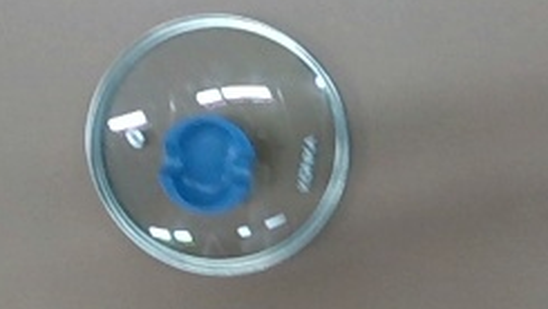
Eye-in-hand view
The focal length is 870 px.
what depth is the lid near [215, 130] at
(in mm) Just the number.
521
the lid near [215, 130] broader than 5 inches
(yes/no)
yes
